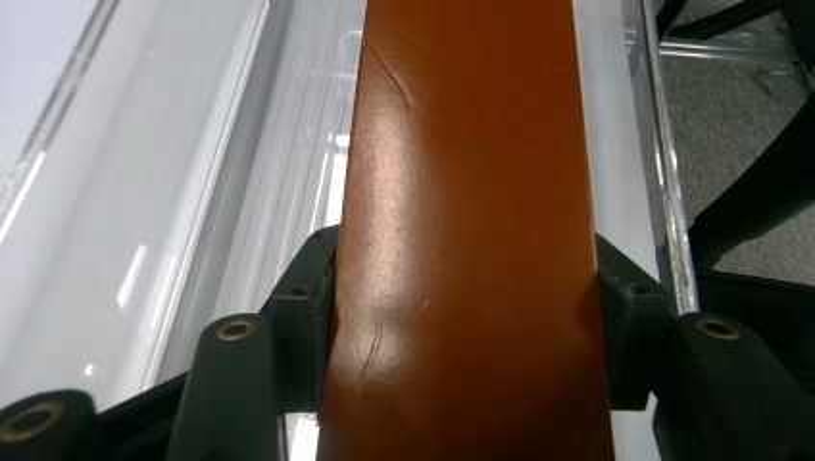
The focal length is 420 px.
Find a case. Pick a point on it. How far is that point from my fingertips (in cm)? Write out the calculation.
Where the fingertips would meet: pixel (445, 254), depth ≈ 11.2 cm
Case: pixel (471, 221), depth ≈ 7.6 cm
Ahead = object depth - fingertip depth = 7.6 - 11.2 = -3.6 cm
Right of the fingertips ≈ 0.1 cm
Down from the fingertips ≈ -0.8 cm
Distance = √(ahead² + right² + down²) = √((-3.6)² + 0.1² + (-0.8)²) = 3.7 cm
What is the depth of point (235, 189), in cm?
17.8
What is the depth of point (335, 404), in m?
0.07
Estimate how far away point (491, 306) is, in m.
0.07
